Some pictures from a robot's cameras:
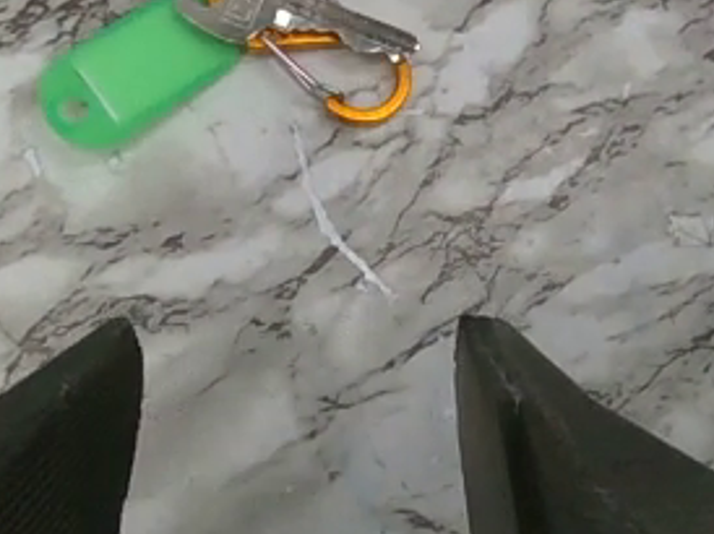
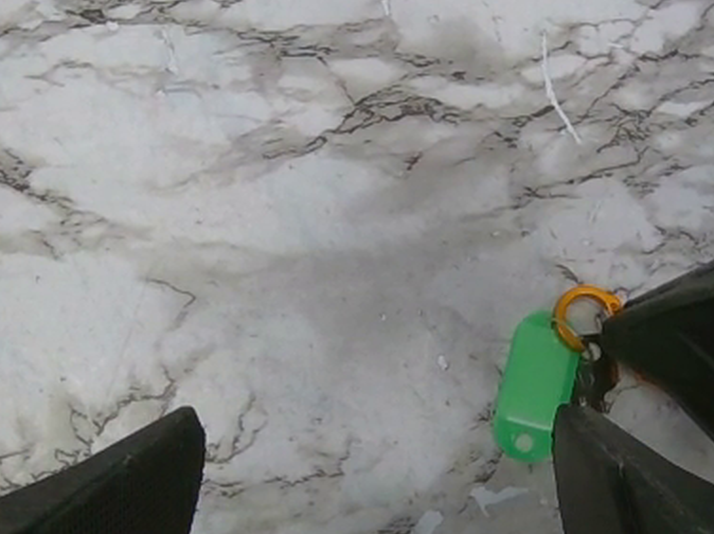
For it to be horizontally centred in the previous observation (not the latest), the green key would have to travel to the right.
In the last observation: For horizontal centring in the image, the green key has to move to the left.
